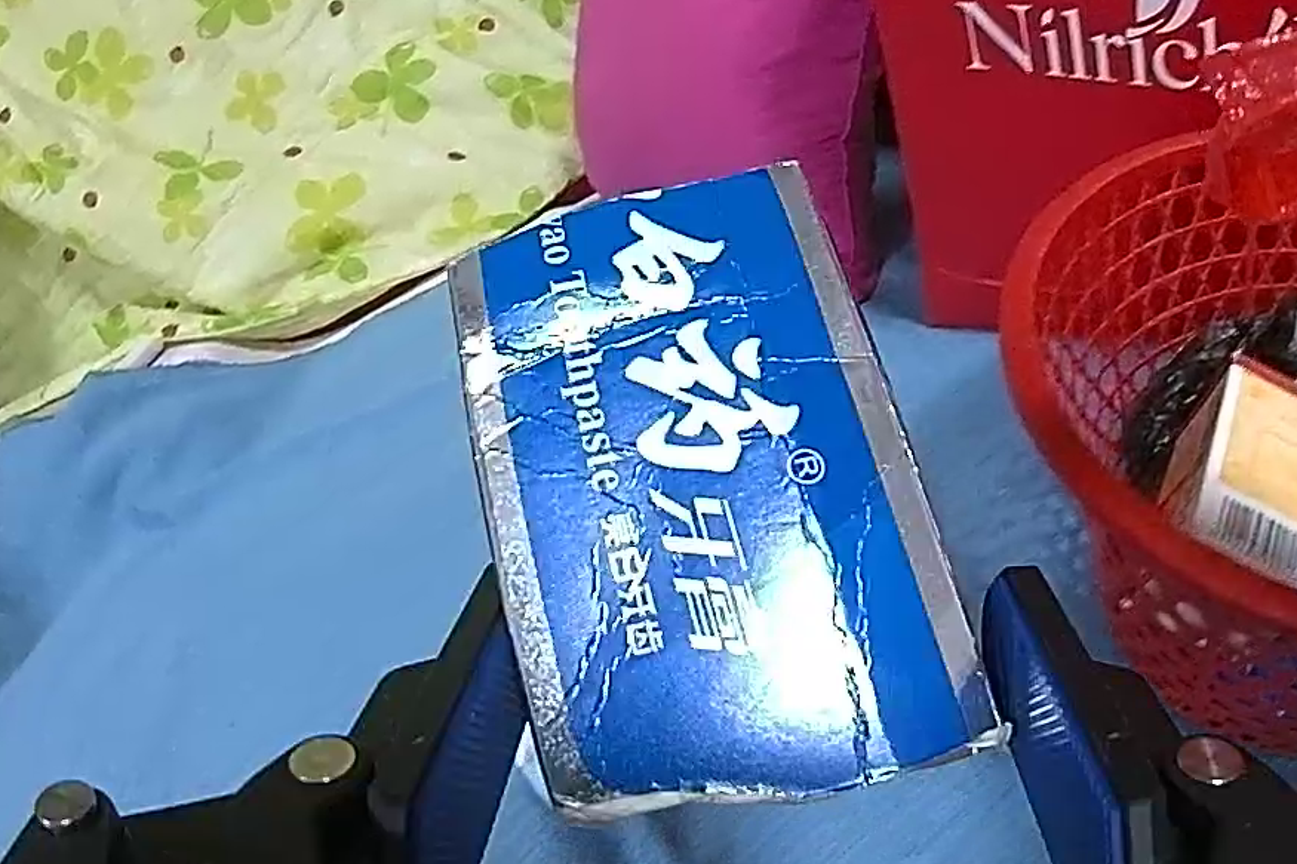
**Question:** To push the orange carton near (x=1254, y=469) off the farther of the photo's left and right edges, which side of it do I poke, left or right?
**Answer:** right

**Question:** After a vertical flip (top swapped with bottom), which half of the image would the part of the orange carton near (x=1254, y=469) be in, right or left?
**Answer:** right

